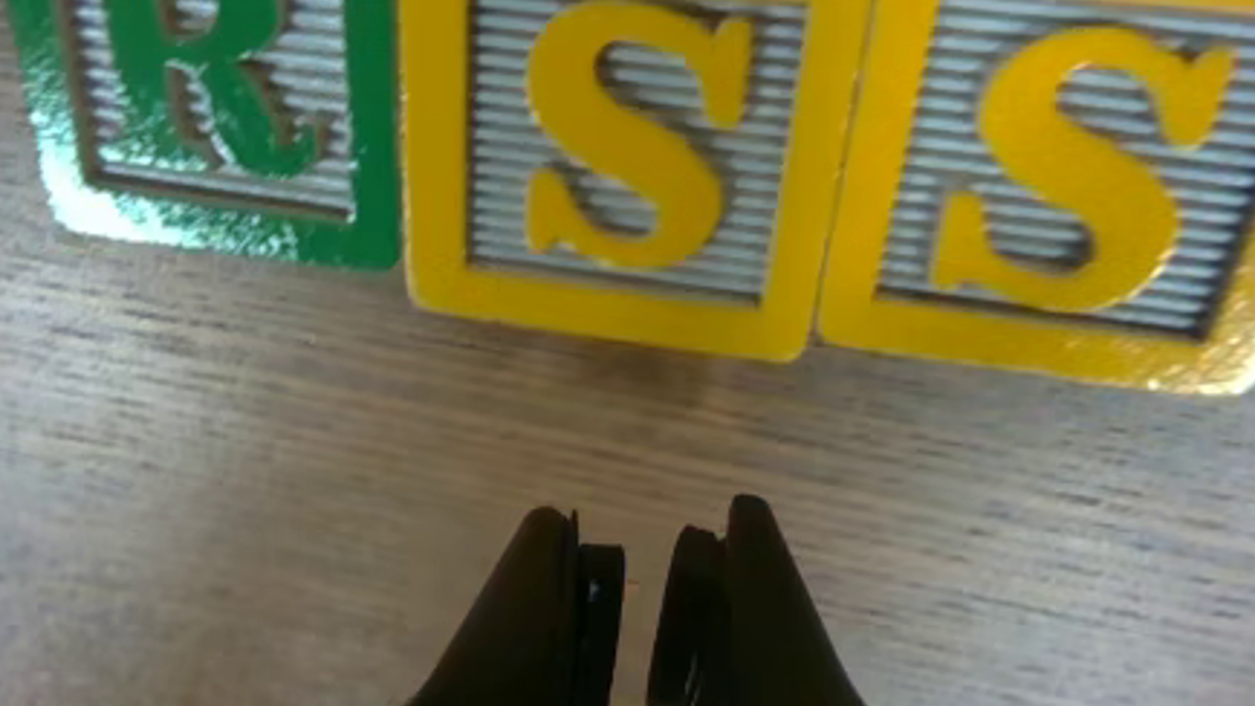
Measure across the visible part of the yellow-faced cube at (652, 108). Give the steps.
True size ≈ 3.0 cm
Endpoints: (401, 77), (843, 132)
Size in pixels = √((843 − 401)² + (132 − 77)²) = 445 px
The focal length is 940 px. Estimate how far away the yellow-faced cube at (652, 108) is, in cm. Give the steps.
Distance from the camera = focal length × true size ÷ size in pixels = 940 × 3.0 ÷ 445 = 6.3 cm
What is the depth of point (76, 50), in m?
0.070
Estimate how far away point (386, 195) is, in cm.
7.0
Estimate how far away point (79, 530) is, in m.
0.138
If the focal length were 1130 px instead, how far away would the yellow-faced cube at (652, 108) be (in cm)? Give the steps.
Distance from the camera = focal length × true size ÷ size in pixels = 1130 × 3.0 ÷ 445 = 7.6 cm
